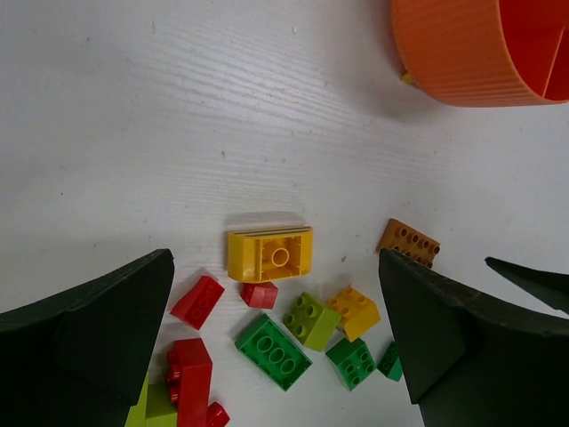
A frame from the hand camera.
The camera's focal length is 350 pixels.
Which would be the incorrect pick if the instruction was 'take the one on the right in this view', the brown lego at (402, 237) or the green brick at (263, 342)?
Answer:
The green brick.
To make the brown lego at (402, 237) bump the green brick at (263, 342) by a sideways shove, should the shove go leftward or rightward, as the camera sees it?
Answer:
Leftward.
Quick one, camera's view: which side of the yellow brick at (358, 311) is closer to the gripper, left or right?
Answer:
Left.
Suppose you tipped the photo onto its side so its top edge faced right. Which of the brown lego at (402, 237) or the green brick at (263, 342) would sit nearer the right edge?
Answer:
The brown lego.
